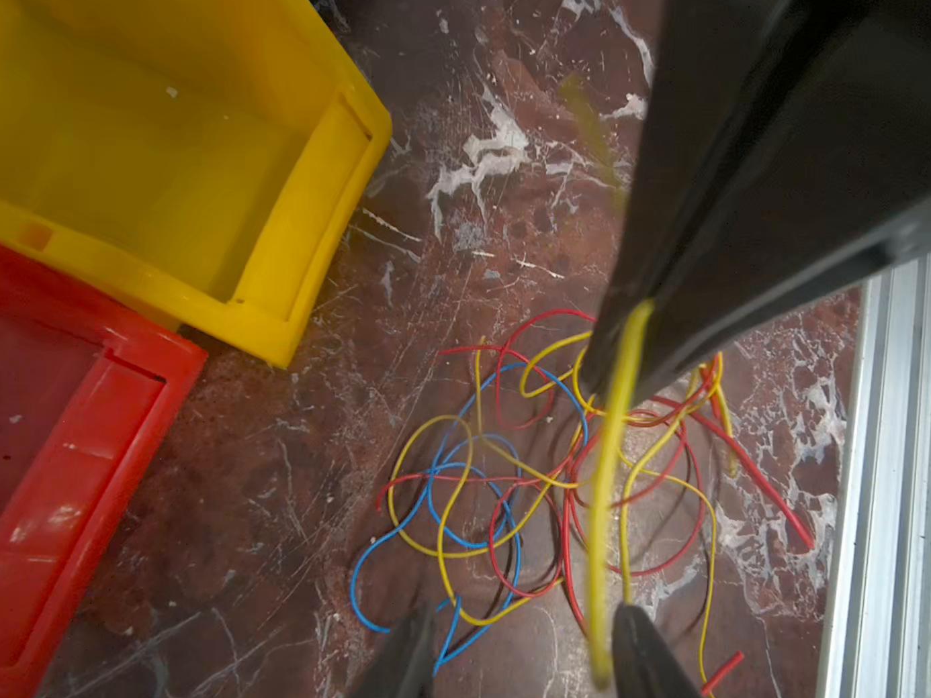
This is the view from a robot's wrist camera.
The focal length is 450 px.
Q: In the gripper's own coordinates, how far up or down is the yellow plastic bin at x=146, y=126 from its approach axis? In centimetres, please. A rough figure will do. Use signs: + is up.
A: 9
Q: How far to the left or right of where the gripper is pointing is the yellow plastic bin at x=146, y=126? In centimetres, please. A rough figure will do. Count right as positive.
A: -18
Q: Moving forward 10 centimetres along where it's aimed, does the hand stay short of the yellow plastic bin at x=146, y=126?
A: Yes.
